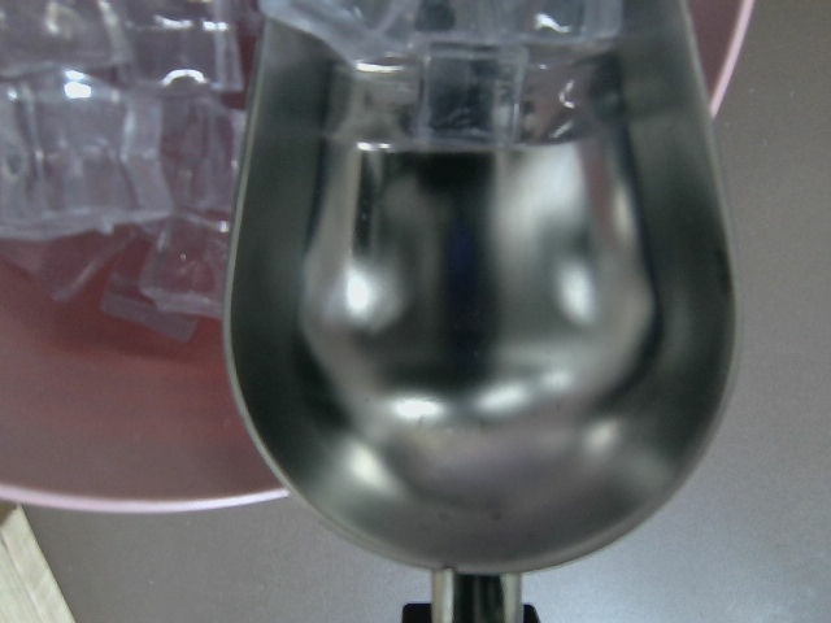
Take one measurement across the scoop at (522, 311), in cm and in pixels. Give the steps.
Physical span ≈ 9.9 cm
Edges: (227, 311), (734, 311)
Span in pixels = 734 - 227 = 507 px
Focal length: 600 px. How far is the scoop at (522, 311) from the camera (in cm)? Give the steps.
Depth = focal length × physical span / span in pixels = 600 × 9.9 / 507 = 11.7 cm
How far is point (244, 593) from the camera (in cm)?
26.7
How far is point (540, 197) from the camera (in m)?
0.136
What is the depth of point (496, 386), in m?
0.130
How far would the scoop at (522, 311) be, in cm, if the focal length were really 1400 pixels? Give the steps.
Depth = focal length × physical span / span in pixels = 1400 × 9.9 / 507 = 27.3 cm
